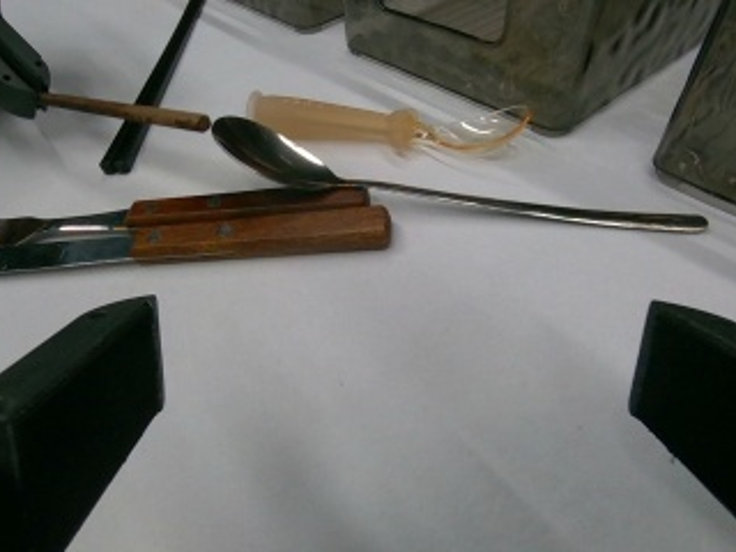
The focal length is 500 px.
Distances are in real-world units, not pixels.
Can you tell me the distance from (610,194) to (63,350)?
19.1cm

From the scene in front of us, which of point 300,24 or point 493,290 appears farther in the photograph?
point 300,24

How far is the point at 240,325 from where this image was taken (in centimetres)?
16.7

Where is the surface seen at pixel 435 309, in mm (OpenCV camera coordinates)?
(22, 11, 165)

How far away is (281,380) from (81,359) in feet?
0.296

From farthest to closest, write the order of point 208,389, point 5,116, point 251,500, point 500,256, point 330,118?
point 5,116 > point 330,118 > point 500,256 > point 208,389 > point 251,500

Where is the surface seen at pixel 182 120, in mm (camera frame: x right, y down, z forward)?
(-79, -66, 209)

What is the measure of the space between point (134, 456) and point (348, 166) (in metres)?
0.142

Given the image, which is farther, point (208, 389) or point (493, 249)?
point (493, 249)

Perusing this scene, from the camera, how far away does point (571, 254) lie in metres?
0.177

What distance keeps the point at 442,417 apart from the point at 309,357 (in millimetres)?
45

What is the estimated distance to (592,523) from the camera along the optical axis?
12.0 cm

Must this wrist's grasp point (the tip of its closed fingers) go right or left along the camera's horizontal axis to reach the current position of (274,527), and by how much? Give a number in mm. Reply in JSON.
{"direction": "left", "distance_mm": 27}

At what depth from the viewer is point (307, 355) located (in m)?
0.157

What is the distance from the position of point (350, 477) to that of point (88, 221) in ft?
0.495

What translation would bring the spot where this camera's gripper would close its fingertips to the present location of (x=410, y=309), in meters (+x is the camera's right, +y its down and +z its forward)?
(0.010, 0.004, 0.053)

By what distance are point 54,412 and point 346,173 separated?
0.172 meters

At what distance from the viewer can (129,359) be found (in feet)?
0.248

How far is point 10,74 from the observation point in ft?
0.740

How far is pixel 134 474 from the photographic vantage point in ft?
0.440

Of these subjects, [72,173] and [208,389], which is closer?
[208,389]

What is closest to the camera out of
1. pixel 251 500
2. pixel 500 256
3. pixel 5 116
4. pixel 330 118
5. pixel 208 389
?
pixel 251 500

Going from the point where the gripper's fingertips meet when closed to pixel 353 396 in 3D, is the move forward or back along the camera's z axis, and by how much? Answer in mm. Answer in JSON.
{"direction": "forward", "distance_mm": 34}

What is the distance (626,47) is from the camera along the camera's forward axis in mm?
216

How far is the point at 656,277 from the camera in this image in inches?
6.60

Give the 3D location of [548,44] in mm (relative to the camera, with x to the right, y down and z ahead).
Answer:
(71, -91, 200)

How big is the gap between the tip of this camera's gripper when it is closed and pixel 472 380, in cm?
5.0
